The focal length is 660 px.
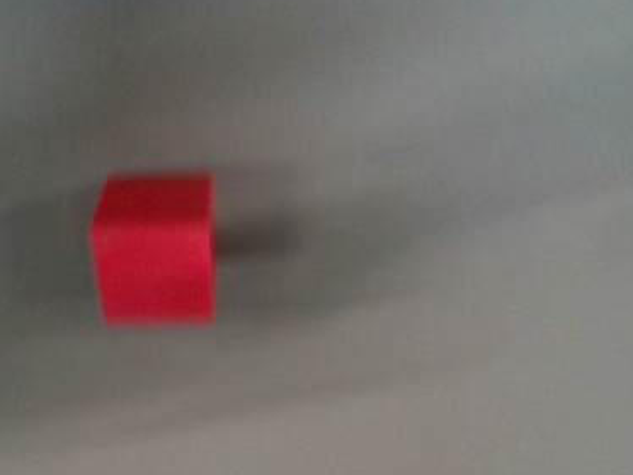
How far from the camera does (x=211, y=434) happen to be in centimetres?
28.1

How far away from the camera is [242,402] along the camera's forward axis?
0.273 m

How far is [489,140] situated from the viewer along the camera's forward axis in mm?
224

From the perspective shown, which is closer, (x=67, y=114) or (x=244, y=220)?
(x=67, y=114)

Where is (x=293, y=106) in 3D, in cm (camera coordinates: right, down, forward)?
(-0.8, -4.1, 21.1)

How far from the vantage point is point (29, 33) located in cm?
19.0

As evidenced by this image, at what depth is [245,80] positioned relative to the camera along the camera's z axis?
0.205 meters

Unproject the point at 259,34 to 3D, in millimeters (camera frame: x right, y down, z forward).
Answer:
(-17, -60, 199)

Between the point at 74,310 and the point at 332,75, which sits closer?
the point at 332,75

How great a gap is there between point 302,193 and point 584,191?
9.7cm

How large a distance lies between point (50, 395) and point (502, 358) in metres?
0.188

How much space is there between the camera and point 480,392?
0.927 feet

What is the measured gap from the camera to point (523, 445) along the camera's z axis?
0.302 m

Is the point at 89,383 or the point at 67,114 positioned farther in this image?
the point at 89,383

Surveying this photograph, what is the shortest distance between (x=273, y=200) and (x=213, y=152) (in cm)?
2.6

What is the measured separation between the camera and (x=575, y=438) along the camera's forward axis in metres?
0.303

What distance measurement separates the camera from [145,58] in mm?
198

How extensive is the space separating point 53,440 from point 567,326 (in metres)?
0.221

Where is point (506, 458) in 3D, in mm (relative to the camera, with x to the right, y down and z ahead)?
(87, 102, 306)

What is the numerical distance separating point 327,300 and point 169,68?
0.102 metres

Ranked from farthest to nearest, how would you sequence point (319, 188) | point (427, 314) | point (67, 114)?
point (427, 314), point (319, 188), point (67, 114)

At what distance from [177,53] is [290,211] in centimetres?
6.5

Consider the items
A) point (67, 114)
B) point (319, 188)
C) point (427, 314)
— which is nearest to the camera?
point (67, 114)
